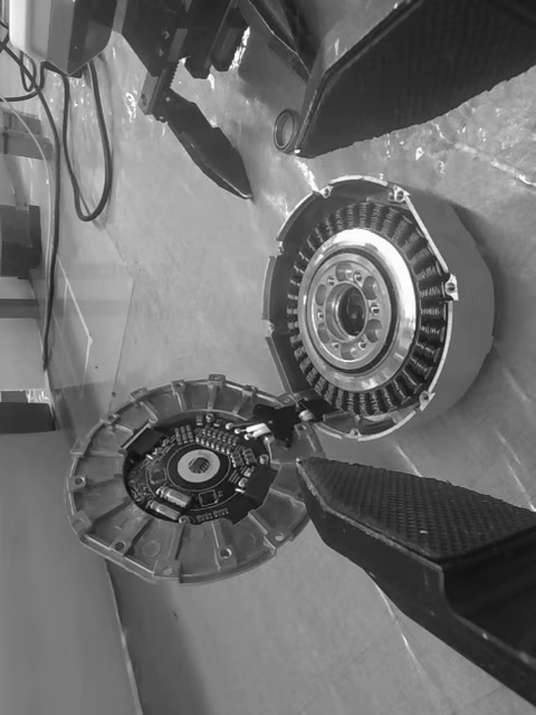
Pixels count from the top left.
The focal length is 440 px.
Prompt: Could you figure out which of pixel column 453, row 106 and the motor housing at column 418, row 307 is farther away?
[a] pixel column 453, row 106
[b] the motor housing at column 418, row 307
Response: [b]

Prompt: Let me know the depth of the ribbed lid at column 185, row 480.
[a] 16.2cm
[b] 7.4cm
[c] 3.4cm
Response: [a]

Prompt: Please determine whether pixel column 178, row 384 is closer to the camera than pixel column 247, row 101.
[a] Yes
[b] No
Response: [a]

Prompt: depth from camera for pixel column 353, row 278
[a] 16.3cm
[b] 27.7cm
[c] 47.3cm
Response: [a]

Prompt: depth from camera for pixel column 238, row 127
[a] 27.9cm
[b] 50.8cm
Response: [a]

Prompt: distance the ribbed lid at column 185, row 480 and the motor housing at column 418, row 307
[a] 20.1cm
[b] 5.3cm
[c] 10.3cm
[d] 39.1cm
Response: [c]

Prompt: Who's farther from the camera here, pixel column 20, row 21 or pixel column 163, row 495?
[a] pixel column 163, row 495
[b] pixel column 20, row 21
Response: [b]

